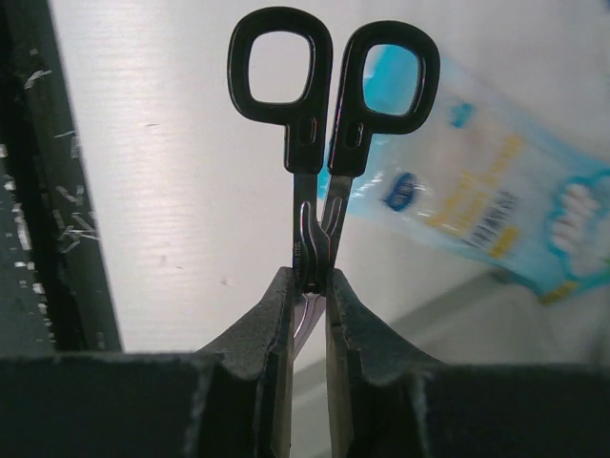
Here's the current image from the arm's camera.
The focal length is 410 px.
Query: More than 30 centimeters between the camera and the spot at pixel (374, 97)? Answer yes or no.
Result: no
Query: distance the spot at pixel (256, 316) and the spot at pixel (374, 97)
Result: 14.6 centimeters
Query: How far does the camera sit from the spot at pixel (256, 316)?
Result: 9.8 centimeters
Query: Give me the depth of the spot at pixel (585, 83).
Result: 20.3 centimeters
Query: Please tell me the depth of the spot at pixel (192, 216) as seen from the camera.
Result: 23.1 centimeters
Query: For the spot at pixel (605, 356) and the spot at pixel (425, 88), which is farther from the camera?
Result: the spot at pixel (605, 356)
